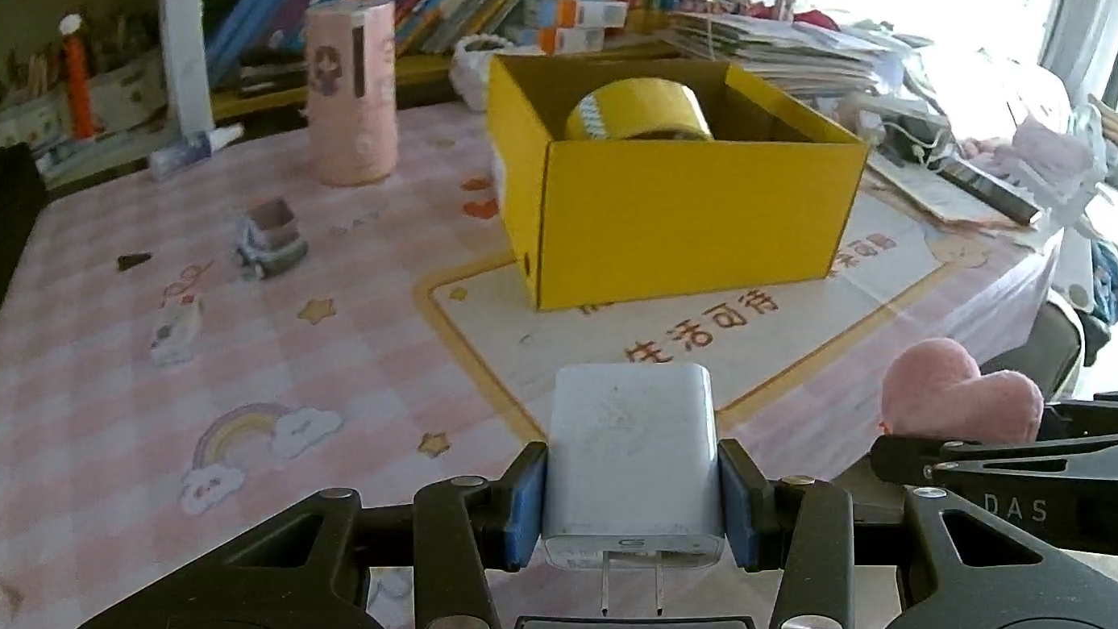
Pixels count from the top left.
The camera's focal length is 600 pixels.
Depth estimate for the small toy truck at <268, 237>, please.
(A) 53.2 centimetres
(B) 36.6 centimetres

B

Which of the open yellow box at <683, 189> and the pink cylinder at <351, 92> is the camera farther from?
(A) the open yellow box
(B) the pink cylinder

B

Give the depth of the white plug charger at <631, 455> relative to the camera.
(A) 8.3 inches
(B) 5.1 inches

B

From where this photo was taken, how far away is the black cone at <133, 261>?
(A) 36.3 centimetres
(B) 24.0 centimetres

A

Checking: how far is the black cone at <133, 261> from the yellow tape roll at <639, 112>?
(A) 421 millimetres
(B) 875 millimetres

A

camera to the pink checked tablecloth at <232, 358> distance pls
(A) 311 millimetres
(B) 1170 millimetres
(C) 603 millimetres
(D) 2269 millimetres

A

